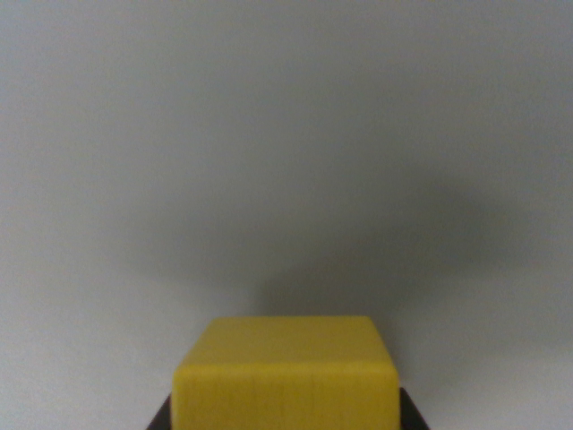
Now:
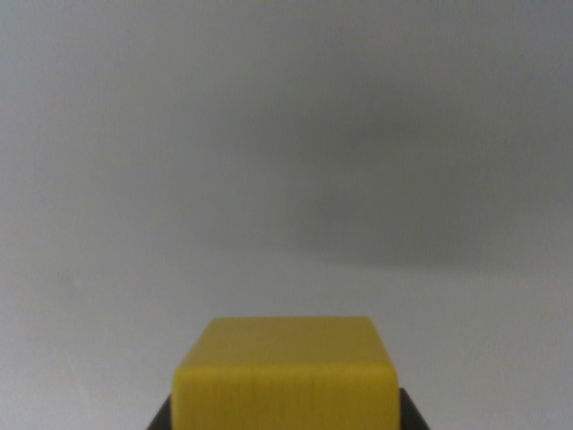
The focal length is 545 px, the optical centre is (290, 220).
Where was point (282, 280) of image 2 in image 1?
[273, 226]
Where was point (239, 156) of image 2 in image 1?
[206, 34]
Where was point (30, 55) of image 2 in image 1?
out of view
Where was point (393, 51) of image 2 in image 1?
out of view
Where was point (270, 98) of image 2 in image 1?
out of view
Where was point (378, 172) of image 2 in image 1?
[420, 56]
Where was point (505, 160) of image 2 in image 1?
out of view
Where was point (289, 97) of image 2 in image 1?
out of view
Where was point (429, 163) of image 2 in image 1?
[498, 41]
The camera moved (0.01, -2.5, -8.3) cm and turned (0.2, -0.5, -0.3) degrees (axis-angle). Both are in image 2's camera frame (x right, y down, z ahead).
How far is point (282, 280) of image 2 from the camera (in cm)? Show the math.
Same point in image 1: (273, 226)
Lens distortion: small
Corrected for the turn = (273, 226) rotated by (-0.2, 0.5, 0.3) degrees = (278, 228)
Shift in y = 228 - 280 = -52 px
Pixels from centre = 228 - 220 = 8 px
Depth = (focal length * move down - pixels from centre * move ahead) / shift = (545 * (-2.5) - 8 * (-8.3)) / (-52) = (-1362.5 - (-66.4)) / (-52) = -1296.1 / (-52) = 24.9 cm
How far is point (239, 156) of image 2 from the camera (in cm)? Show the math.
Same point in image 1: (206, 34)
Lens distortion: small
Corrected for the turn = (206, 34) rotated by (-0.2, 0.5, 0.3) degrees = (212, 36)
Shift in y = 36 - 156 = -120 px
Pixels from centre = 36 - 220 = -184 px
Depth = (focal length * move down - pixels from centre * move ahead) / shift = (545 * (-2.5) - (-184) * (-8.3)) / (-120) = (-1362.5 - 1527.2) / (-120) = -2889.7 / (-120) = 24.1 cm
